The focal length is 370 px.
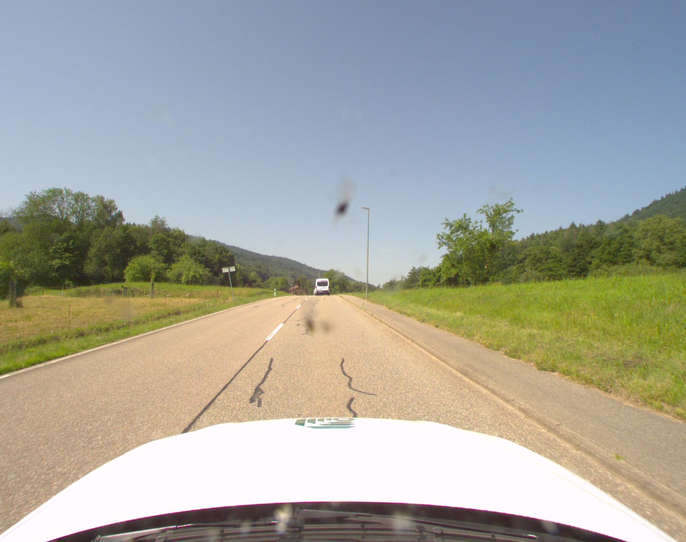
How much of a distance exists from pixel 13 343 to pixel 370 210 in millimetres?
25459

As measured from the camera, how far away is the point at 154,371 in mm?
6126

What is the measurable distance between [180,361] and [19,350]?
154 inches

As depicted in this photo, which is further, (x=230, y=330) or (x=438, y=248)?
(x=438, y=248)

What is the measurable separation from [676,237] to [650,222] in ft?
16.6

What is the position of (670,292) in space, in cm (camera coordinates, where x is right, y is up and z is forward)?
(665, -44, 793)

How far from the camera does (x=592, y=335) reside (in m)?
6.84

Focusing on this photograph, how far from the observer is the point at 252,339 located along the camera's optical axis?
378 inches

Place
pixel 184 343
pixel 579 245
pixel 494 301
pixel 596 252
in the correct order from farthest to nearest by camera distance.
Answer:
pixel 579 245 > pixel 596 252 > pixel 494 301 > pixel 184 343

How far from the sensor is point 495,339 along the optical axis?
331 inches

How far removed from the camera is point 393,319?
14.2 meters

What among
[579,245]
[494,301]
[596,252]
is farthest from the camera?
[579,245]

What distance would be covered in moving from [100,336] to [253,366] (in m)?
6.77

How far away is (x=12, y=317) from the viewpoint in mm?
11875

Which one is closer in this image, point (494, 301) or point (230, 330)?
point (230, 330)

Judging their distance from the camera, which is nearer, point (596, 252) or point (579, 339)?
point (579, 339)

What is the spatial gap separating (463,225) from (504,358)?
73.4 feet

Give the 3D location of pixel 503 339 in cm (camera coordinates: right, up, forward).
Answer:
(343, -147, 813)

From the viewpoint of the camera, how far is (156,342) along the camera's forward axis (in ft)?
29.4

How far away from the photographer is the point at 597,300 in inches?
348

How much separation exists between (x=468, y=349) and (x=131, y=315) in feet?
46.0

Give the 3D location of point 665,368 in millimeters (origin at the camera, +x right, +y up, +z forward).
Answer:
(4060, -1228, 4891)

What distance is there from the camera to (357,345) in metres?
8.86
